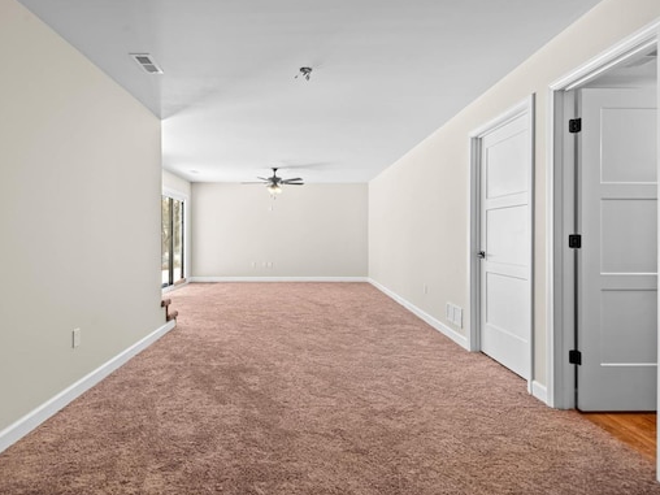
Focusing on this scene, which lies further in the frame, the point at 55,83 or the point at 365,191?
the point at 365,191

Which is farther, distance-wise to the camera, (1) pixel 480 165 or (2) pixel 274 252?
(2) pixel 274 252

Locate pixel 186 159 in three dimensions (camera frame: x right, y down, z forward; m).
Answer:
(-2.54, -1.56, 7.09)

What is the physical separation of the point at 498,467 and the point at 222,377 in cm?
207

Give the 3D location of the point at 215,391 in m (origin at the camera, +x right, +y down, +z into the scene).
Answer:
(-0.85, 1.06, 2.97)

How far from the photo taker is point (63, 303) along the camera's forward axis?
2.63 metres

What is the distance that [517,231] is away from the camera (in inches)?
138

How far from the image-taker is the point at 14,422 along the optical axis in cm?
216

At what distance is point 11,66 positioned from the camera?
2.14m

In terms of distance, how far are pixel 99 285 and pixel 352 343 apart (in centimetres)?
257

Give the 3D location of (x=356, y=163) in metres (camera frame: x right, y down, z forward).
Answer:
(0.48, -1.57, 7.74)

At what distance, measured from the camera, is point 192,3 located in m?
2.29

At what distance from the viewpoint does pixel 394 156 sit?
709cm

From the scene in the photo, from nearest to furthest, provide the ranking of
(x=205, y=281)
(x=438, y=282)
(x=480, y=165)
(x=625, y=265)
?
(x=625, y=265)
(x=480, y=165)
(x=438, y=282)
(x=205, y=281)

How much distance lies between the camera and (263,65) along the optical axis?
10.5 ft

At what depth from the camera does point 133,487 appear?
1.80 meters

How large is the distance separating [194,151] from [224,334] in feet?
10.5

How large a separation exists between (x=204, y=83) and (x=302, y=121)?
5.01 ft

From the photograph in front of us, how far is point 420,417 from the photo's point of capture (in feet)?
8.67

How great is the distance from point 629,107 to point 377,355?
274cm

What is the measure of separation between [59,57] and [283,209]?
7.97 m

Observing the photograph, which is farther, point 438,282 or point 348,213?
point 348,213

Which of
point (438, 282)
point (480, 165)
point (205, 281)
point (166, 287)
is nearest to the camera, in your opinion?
point (480, 165)
